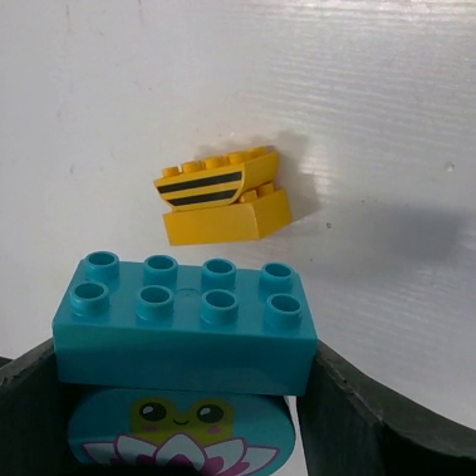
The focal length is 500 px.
If the yellow lego at <225, 199> were put where the cyan lego at <156, 322> is and the cyan lego at <156, 322> where the yellow lego at <225, 199> is, would the cyan lego at <156, 322> be moving away from the camera?
yes
First claim: the yellow lego at <225, 199> is closer to the camera than the cyan lego at <156, 322>. Second claim: the cyan lego at <156, 322> is closer to the camera than the yellow lego at <225, 199>. Which should be accepted, the first claim or the second claim?
the second claim
